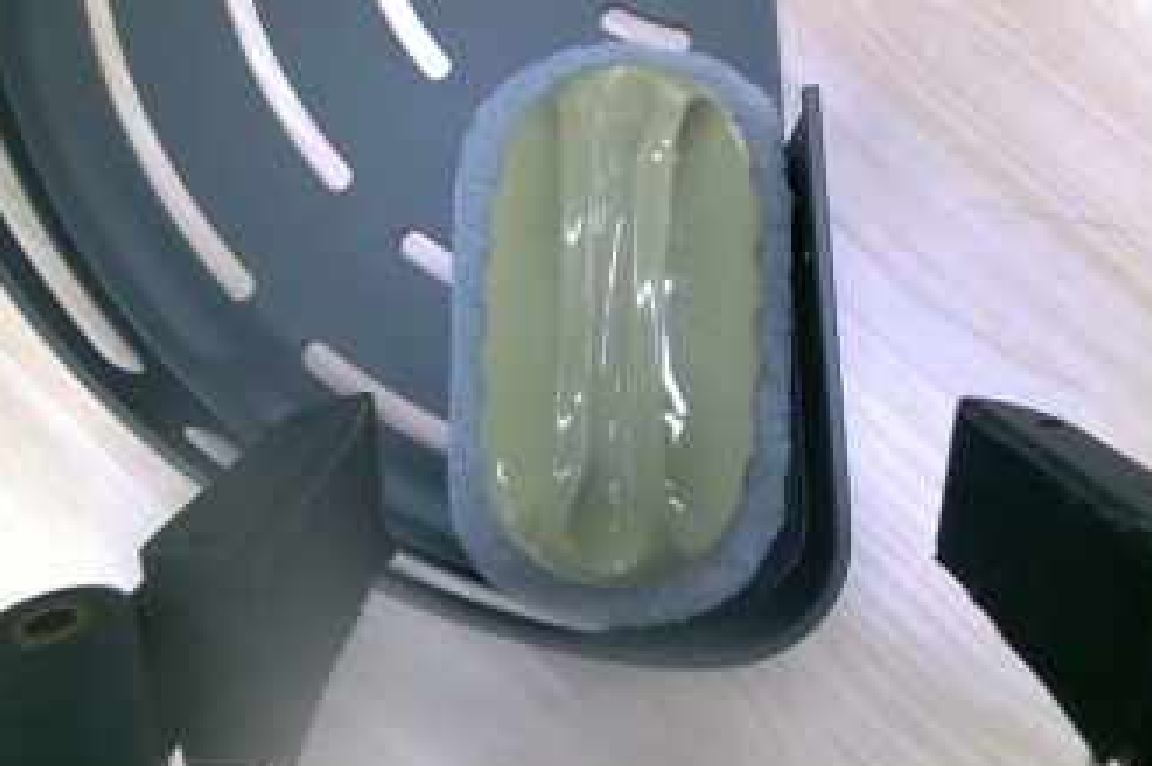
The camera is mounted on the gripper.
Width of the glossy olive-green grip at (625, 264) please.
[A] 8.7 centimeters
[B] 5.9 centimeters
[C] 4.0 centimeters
[B]
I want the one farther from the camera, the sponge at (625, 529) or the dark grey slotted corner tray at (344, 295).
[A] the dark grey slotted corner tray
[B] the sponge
[A]
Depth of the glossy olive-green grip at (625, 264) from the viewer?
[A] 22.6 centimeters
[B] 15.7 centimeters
[B]
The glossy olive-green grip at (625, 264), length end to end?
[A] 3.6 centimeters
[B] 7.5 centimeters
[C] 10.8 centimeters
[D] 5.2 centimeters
[C]
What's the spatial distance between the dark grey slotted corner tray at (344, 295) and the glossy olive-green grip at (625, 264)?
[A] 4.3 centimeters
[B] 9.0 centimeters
[B]
